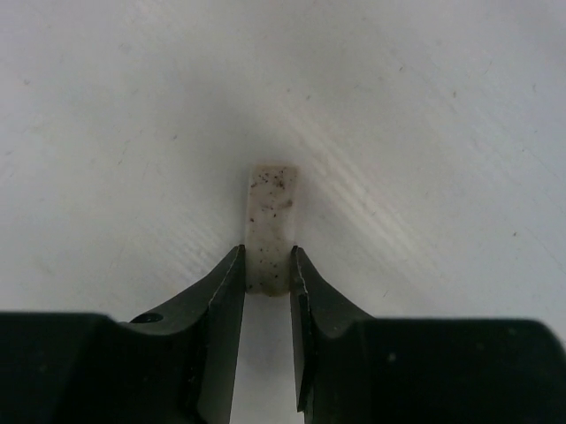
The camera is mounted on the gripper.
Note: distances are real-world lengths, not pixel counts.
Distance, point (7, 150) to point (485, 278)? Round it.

~0.22 meters

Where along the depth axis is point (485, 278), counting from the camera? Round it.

~0.16 meters

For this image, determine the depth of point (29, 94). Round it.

~0.14 meters

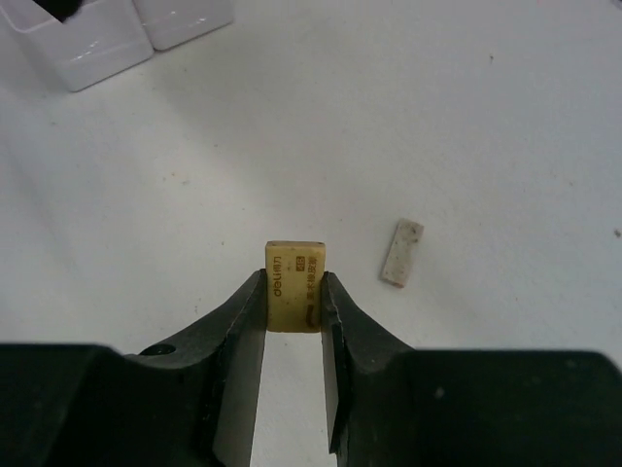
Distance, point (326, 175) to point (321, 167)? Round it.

~0.01 meters

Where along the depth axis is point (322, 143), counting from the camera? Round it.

~0.35 meters

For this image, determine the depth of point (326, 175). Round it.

~0.34 meters

